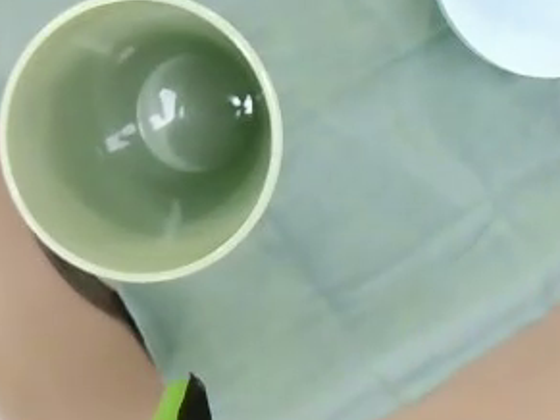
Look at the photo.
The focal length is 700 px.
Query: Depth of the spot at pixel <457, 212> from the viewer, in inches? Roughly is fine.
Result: 15
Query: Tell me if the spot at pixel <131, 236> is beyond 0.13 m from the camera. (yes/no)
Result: yes
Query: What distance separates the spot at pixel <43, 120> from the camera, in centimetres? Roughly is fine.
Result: 23
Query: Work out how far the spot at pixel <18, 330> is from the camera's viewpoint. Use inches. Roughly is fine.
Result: 15
